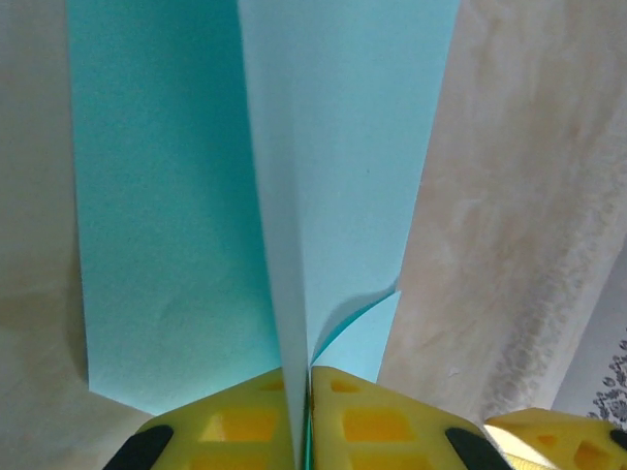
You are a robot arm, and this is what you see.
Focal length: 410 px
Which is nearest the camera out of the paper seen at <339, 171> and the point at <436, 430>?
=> the point at <436, 430>
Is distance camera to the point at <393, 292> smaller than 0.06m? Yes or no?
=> no
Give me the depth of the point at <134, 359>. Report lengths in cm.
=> 8.1cm
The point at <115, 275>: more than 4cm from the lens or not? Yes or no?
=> yes
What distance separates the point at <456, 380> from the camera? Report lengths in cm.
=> 23.2cm
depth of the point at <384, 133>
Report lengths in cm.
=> 11.3cm
